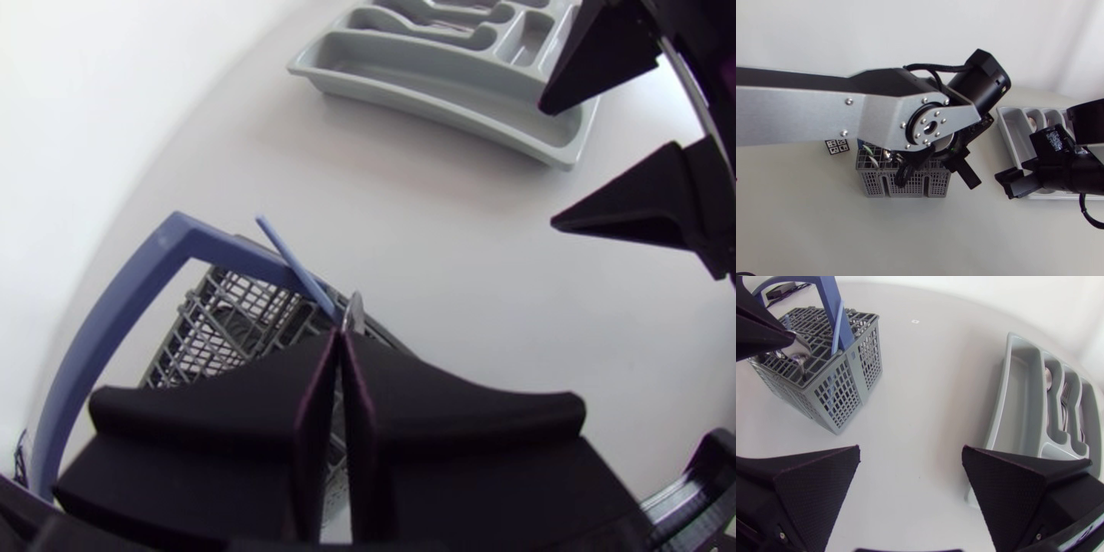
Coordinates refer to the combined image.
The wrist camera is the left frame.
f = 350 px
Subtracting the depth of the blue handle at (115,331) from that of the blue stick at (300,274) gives 5cm.
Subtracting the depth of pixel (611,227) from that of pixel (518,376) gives 13cm.
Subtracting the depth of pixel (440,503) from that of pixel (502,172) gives 26cm.
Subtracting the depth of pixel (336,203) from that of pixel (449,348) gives -9cm.
